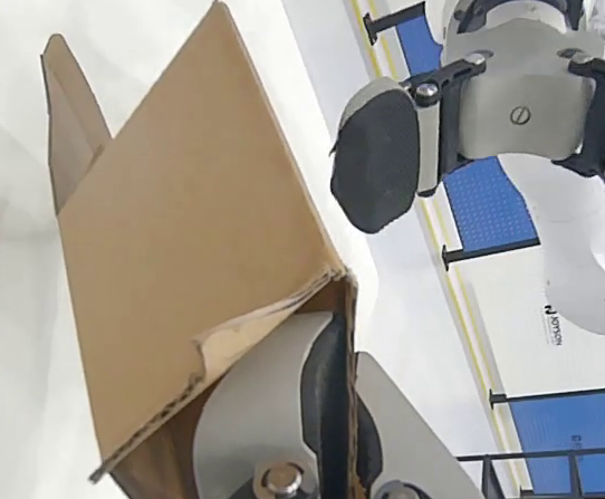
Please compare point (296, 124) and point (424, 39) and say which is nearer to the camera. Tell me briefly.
It's point (296, 124).
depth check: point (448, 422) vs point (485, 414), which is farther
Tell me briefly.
point (485, 414)
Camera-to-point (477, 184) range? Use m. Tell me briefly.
It's 3.30 m away.
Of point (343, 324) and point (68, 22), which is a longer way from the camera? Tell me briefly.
point (68, 22)
